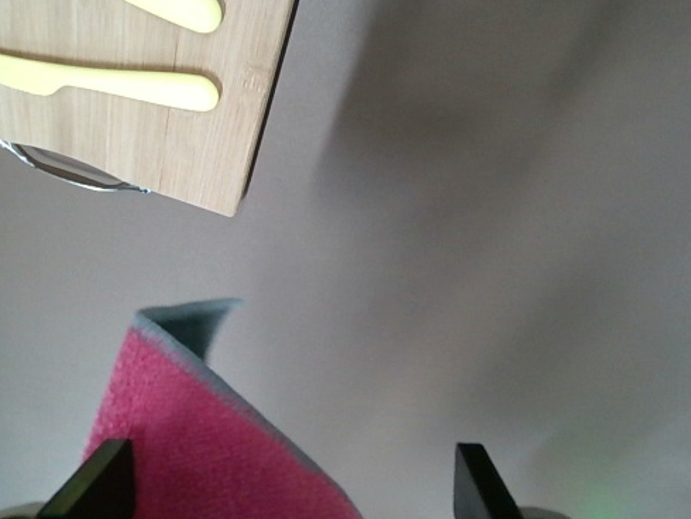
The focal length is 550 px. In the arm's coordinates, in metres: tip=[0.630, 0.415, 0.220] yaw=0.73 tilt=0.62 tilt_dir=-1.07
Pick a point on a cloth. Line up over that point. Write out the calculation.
Cloth: pixel (234, 507)
Where the gripper would land: (370, 115)
Gap right in the image ~ -0.013 m
Gap up in the image ~ 0.010 m (measured in the arm's xy plane; from this camera angle, the point appears below the landing spot)
Image right, in the arm's axes = (cos(yaw), sin(yaw)) = (cos(0.73), sin(0.73)) = (0.745, 0.667)
Image up, in the arm's axes = (-sin(yaw), cos(yaw)) = (-0.667, 0.745)
Move = gap right * image right + gap up * image up = -0.013 * (0.745, 0.667) + 0.010 * (-0.667, 0.745) = (-0.016, -0.001) m
New position = tip + move = (0.630, 0.415) + (-0.016, -0.001) = (0.614, 0.414) m
Length of the move = sqrt((-0.016)**2 + (-0.001)**2) = 0.016 m
Already lined up (within 0.02 m)? 0.016 < 0.02, so yes
